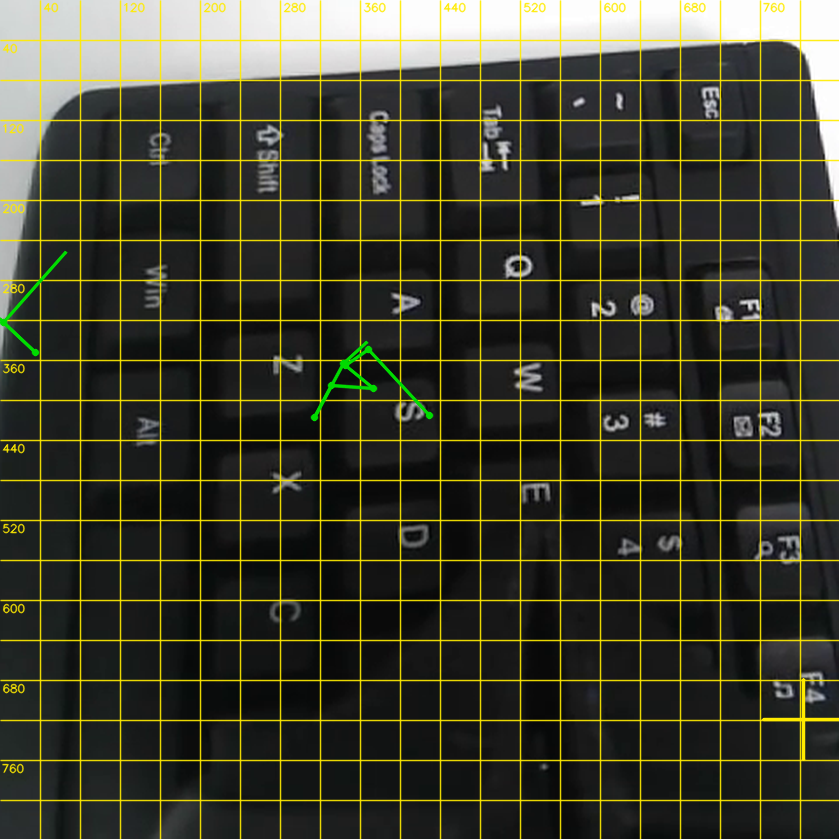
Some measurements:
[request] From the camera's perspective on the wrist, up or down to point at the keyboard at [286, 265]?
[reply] up
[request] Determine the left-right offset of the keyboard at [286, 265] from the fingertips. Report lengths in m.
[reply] 0.041 metres to the left
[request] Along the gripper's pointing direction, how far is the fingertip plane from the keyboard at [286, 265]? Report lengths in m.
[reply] 0.039 metres
